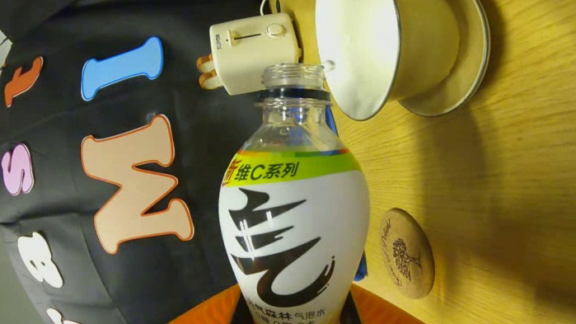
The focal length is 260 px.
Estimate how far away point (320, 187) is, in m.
0.078
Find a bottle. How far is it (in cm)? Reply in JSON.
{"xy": [293, 194], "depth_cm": 7.6}
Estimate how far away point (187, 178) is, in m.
0.655
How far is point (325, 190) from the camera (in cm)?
7.9
